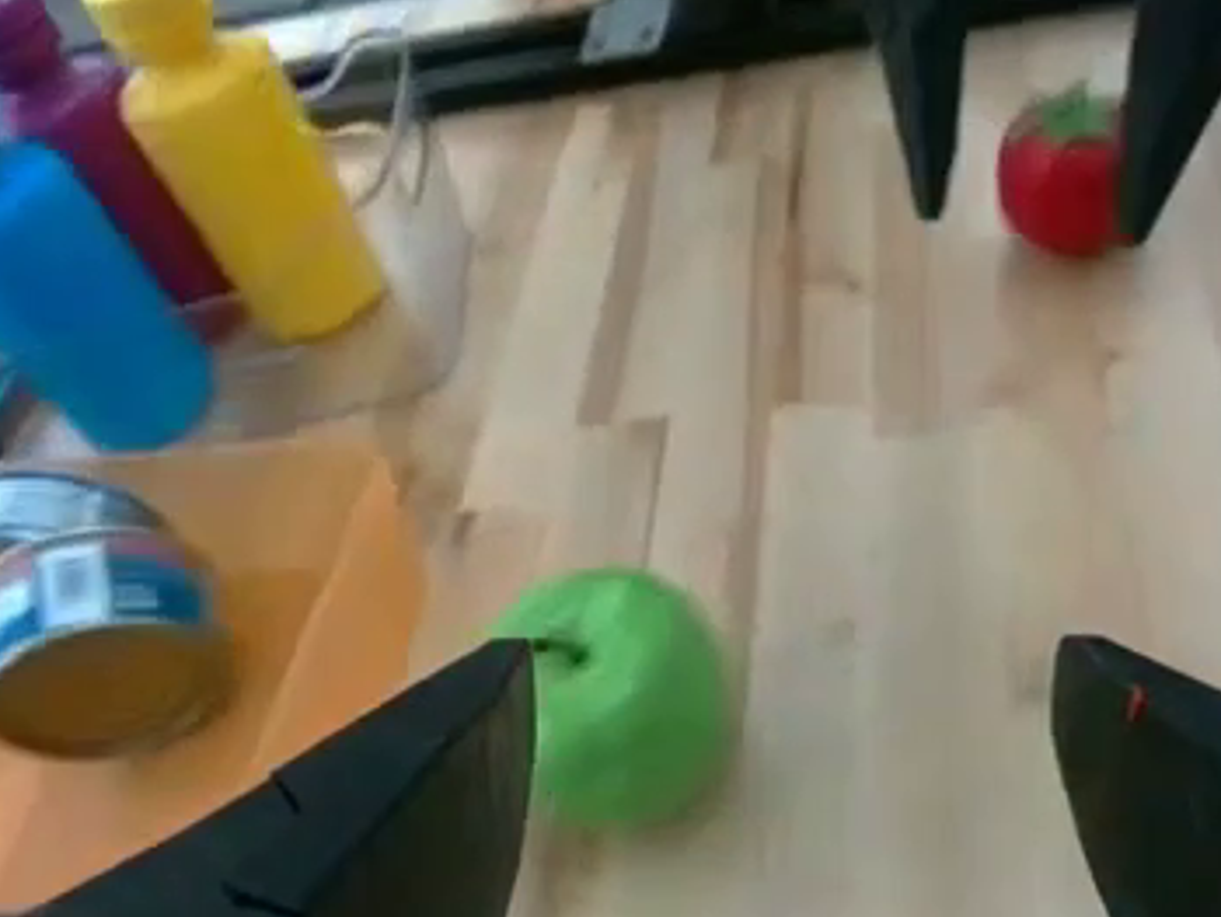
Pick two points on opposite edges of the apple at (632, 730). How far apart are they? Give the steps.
True size ~ 7.8 cm
Opposite edges: (594, 571), (656, 825)
Size in pixels = sqrt((656 - 594)**2 + (825 - 571)**2) = 261 px
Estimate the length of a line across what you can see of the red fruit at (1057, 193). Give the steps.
True size ~ 6.7 cm
Opposite edges: (1057, 92), (1057, 256)
Size in pixels = 256 - 92 = 164 px
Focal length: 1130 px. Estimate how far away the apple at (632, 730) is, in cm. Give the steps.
Depth = focal length * true size / size in pixels = 1130 * 7.8 / 261 = 33.8 cm
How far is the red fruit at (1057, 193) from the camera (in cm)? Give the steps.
Depth = focal length * true size / size in pixels = 1130 * 6.7 / 164 = 46.2 cm
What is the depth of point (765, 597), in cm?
41.5
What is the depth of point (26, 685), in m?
0.380
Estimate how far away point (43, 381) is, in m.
0.509
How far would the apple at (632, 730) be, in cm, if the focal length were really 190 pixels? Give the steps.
Depth = focal length * true size / size in pixels = 190 * 7.8 / 261 = 5.7 cm
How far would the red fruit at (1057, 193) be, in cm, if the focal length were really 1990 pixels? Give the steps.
Depth = focal length * true size / size in pixels = 1990 * 6.7 / 164 = 81.3 cm
